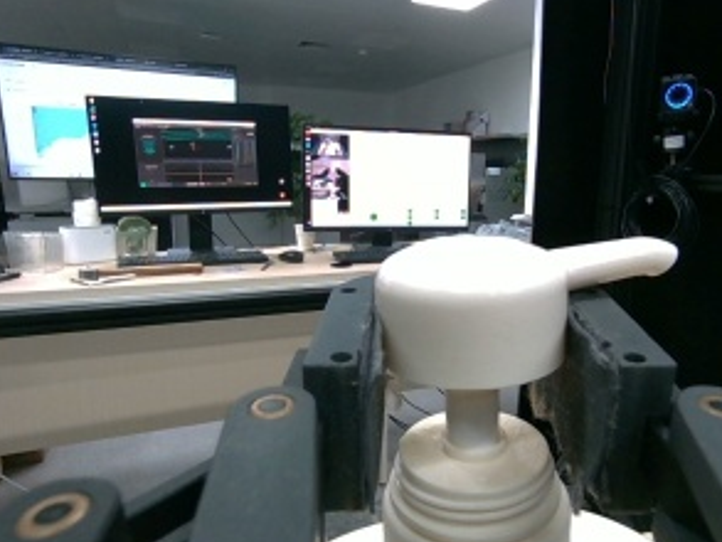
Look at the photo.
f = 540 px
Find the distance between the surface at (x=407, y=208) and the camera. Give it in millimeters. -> roughly 1929 mm
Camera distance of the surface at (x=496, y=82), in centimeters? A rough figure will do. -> roughly 577 cm
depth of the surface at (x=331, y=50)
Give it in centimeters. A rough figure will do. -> roughly 564 cm
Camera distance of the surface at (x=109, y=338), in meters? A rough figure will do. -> roughly 1.48 m
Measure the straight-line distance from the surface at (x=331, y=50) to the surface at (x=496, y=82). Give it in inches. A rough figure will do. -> roughly 71 in
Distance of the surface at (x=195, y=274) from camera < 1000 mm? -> no
